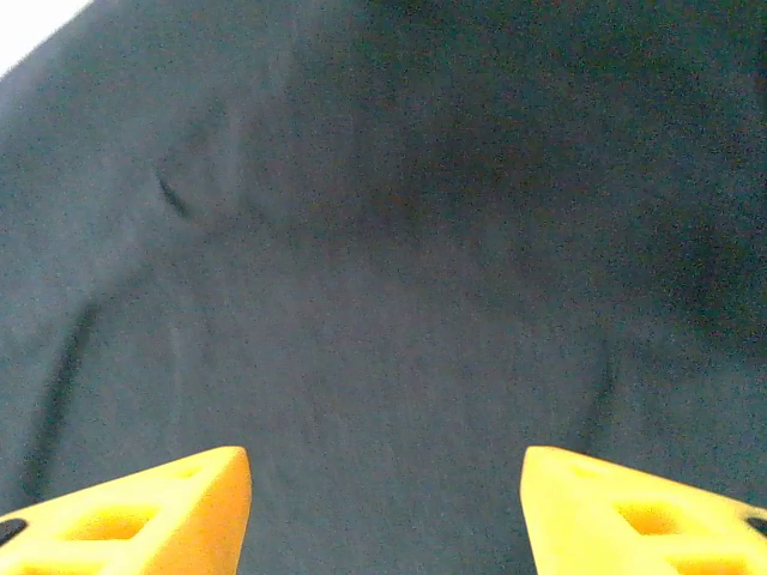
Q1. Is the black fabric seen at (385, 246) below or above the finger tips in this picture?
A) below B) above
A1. B

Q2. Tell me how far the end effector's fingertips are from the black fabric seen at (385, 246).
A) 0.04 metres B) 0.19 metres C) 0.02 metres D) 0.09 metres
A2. D

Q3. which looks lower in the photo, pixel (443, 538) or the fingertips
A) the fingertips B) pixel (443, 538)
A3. B

